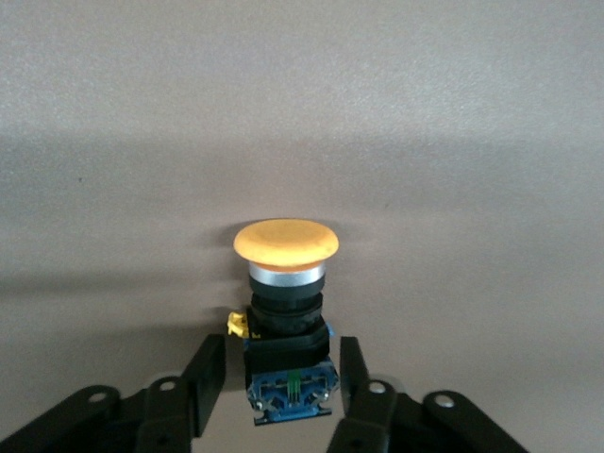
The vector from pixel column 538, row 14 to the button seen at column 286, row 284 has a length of 15.5 centimetres.
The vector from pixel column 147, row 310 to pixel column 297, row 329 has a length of 6.5 centimetres.
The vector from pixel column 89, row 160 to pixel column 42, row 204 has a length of 2.4 centimetres.
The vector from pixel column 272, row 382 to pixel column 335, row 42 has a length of 13.3 centimetres.
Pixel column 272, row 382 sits 13.8 centimetres from the camera.
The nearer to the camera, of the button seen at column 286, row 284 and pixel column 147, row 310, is the button seen at column 286, row 284.
